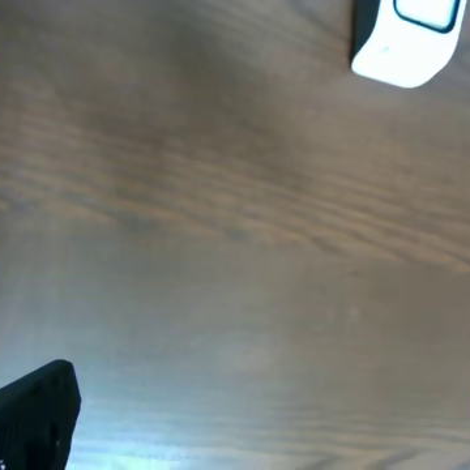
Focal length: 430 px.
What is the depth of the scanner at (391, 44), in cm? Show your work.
True size ≈ 9.8 cm
Edge pixels: (351, 44), (456, 44)
Size in the image = 456 - 351 = 105 px
Depth = focal length × true size / size in the image = 430 × 9.8 / 105 = 40.1 cm
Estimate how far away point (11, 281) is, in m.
0.30
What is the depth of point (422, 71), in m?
0.42
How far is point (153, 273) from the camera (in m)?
0.34
